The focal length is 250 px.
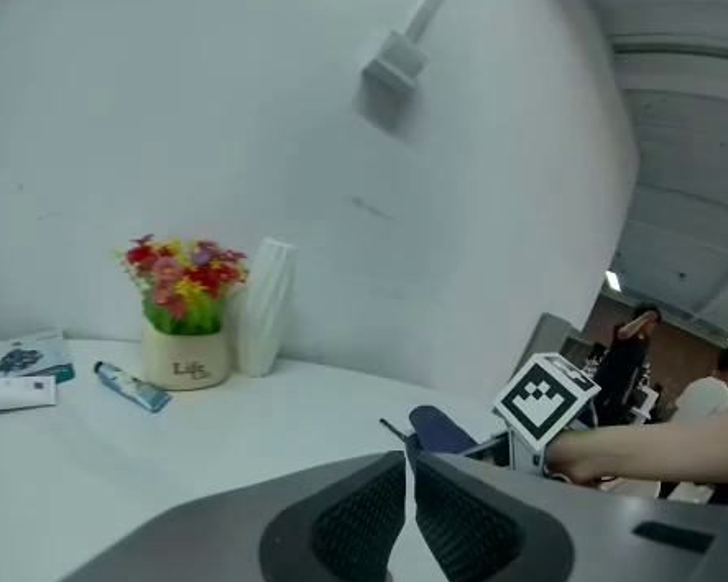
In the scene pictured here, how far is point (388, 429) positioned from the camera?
346mm

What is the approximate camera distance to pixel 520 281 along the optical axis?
0.769 metres

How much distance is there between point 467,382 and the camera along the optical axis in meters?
0.810

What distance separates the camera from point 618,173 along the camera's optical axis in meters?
0.951

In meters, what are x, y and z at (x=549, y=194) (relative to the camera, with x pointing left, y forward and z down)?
(-0.622, 0.701, -0.359)

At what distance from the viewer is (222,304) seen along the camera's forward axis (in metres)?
0.327

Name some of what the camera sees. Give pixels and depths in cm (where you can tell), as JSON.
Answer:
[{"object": "cloth", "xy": [437, 426], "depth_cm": 28.2}, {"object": "vase", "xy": [267, 316], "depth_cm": 35.6}, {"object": "tube", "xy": [130, 387]}, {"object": "flower pot", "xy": [183, 300], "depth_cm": 24.9}]

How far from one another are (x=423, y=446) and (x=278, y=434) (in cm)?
18.9

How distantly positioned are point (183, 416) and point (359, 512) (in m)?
0.303

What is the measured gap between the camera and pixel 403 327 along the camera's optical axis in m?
0.590

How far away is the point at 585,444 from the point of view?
5.31 inches

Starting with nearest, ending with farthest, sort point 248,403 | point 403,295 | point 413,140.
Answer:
point 248,403, point 413,140, point 403,295

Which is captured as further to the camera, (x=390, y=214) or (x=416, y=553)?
(x=390, y=214)

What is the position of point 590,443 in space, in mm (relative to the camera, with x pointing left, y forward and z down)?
(-192, 133, 127)

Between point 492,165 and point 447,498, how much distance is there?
0.700 metres

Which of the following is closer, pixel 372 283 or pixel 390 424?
pixel 390 424

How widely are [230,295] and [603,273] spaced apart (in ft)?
6.712

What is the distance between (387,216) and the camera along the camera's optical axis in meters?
0.487
